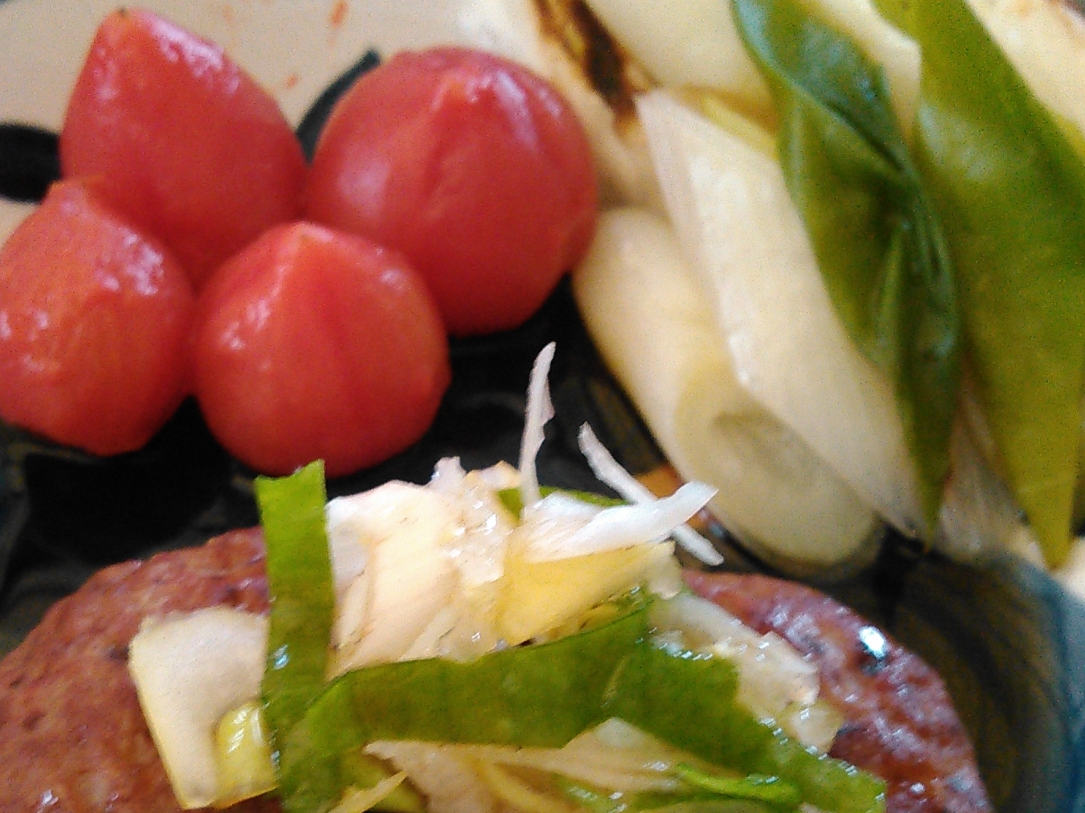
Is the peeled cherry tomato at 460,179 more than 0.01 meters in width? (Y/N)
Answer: Y.
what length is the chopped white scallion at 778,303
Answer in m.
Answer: 0.057 meters or so.
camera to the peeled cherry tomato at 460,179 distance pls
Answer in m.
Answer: The depth is 0.198 meters.
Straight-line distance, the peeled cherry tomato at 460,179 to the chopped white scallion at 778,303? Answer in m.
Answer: Just about 0.038 meters.
